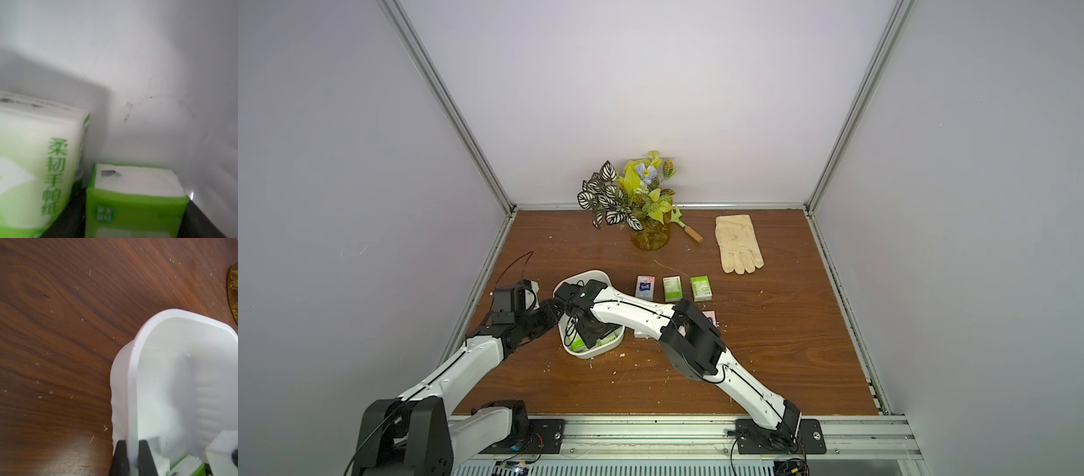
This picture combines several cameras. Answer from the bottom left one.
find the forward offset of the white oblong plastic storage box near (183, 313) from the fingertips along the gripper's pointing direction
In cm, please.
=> Roughly 5.9 centimeters.
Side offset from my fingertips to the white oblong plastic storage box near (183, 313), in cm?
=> Right 4.0 centimeters.
